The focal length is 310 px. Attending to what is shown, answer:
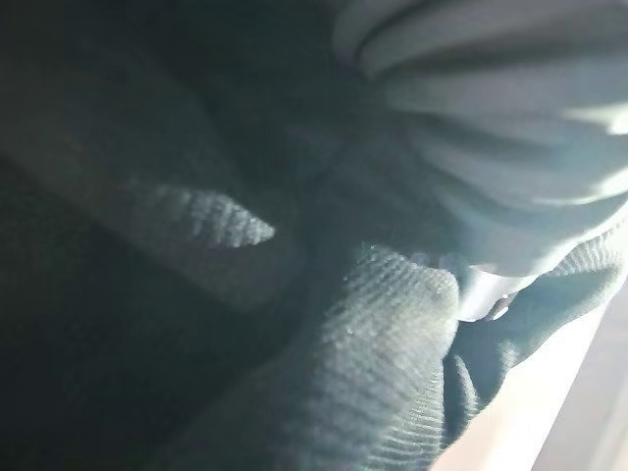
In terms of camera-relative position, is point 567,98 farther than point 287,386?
No

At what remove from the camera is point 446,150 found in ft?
0.224

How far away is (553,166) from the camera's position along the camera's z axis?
6.1 cm

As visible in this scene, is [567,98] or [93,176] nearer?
[567,98]

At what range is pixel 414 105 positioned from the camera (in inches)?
2.61

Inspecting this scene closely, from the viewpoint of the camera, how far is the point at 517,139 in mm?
61

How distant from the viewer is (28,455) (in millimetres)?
68

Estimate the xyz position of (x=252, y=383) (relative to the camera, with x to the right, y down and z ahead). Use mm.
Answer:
(-17, 32, 76)

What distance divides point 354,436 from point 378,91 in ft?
0.269

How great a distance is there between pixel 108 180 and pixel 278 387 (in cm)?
6.6

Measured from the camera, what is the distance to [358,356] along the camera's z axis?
0.272ft

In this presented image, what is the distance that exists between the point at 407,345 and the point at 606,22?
2.78 inches

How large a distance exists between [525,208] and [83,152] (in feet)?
0.353

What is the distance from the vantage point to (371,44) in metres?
0.064

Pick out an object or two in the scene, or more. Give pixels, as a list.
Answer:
- black garment (372, 373)

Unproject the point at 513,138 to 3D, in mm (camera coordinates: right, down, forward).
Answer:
(38, -23, 61)

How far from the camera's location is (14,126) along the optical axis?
7.4cm
